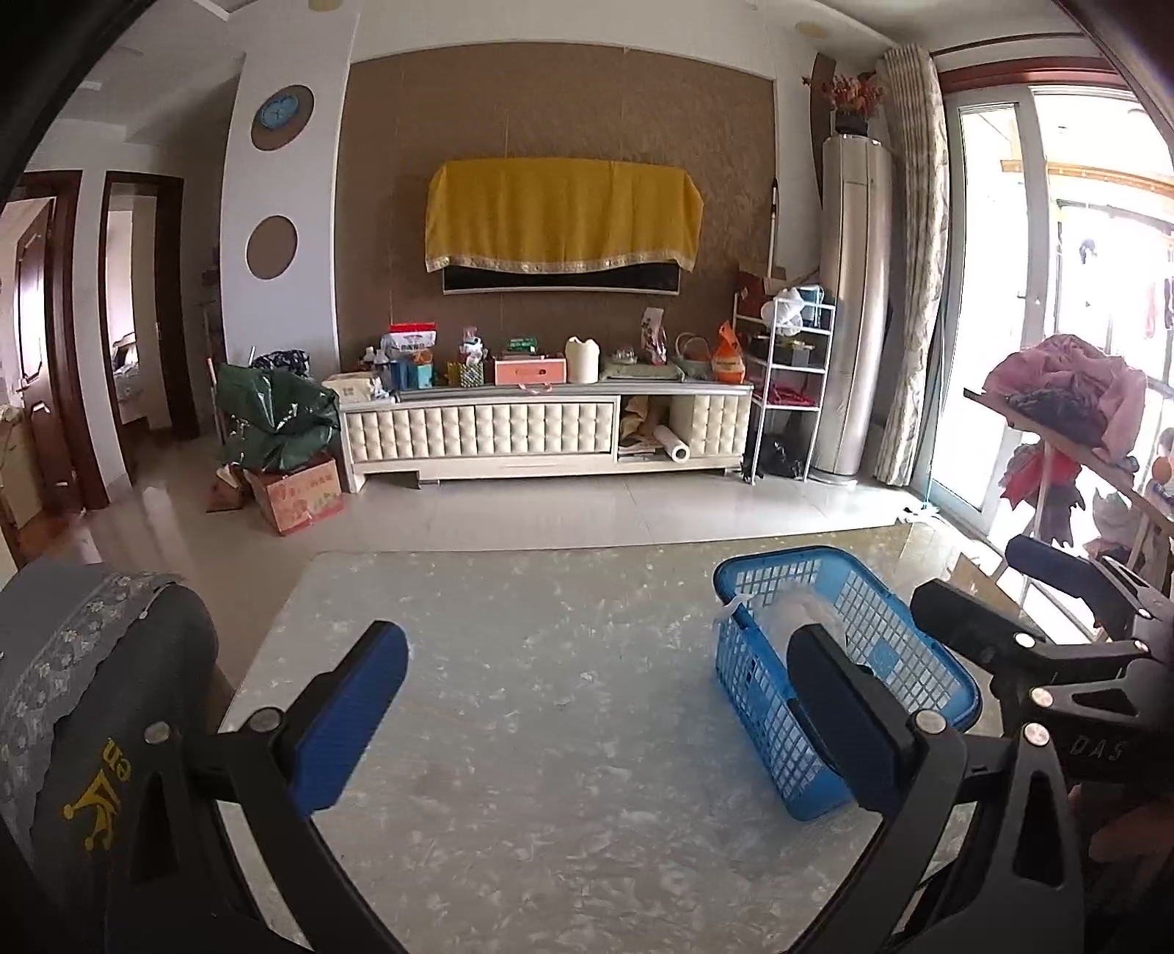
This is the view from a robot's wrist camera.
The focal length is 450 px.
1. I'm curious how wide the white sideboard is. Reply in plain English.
From the image, the width of the white sideboard is estimated at 333 millimetres.
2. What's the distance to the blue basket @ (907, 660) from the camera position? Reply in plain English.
The distance between the lens and the blue basket @ (907, 660) is 310 millimetres.
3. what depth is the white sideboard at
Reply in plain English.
Seen from the camera, the white sideboard lies at a depth of 1608 millimetres.
